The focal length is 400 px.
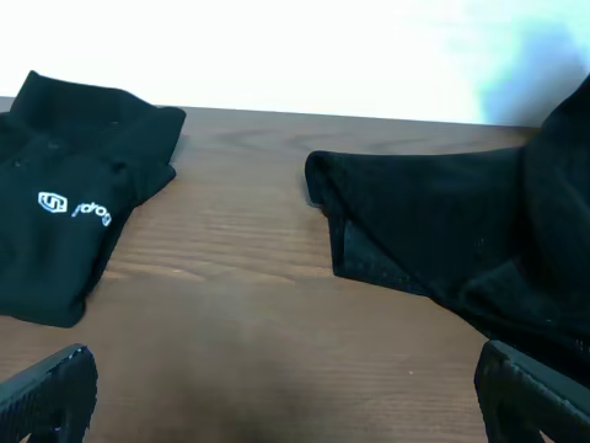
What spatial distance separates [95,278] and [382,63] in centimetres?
48.4

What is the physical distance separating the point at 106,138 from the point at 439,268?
36.2 cm

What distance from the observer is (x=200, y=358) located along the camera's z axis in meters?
0.266

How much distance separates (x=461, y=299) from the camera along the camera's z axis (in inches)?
12.82

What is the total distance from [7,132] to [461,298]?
0.444m

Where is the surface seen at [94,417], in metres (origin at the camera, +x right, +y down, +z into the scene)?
(-0.118, 0.115, 0.227)

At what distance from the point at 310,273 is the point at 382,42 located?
0.390 metres

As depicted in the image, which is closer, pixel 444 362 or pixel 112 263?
pixel 444 362

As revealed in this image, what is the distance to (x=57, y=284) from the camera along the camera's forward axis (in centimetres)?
27.1

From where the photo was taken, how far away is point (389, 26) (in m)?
0.557

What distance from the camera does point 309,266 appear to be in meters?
0.349

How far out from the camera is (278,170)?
0.471 m

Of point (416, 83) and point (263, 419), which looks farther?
point (416, 83)

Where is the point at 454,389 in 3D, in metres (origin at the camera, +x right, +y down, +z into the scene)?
(0.106, 0.112, 0.269)

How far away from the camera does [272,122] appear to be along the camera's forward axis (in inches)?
22.53

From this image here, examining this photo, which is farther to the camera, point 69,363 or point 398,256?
point 398,256

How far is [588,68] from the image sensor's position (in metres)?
0.625
